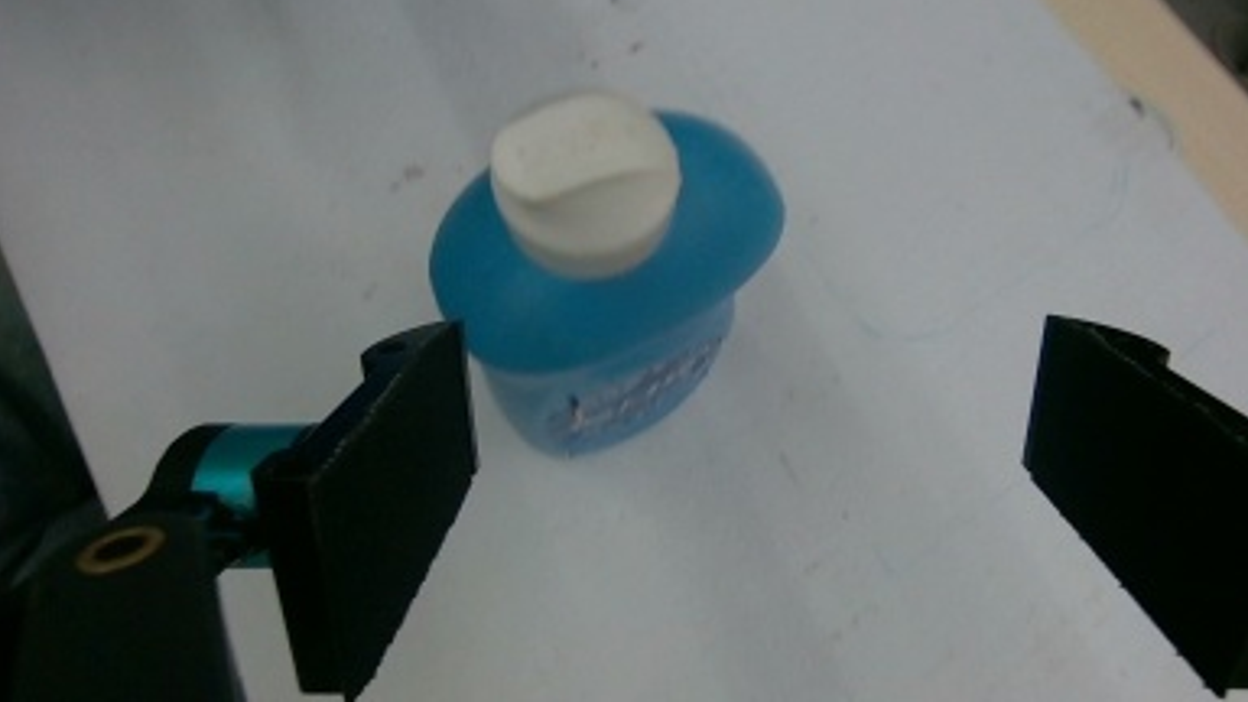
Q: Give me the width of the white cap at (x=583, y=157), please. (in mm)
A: About 31 mm, judging by the image.
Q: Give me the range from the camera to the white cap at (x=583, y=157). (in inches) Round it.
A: Somewhere near 4 in.
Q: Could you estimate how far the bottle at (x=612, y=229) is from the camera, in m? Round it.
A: It's roughly 0.12 m from the lens.
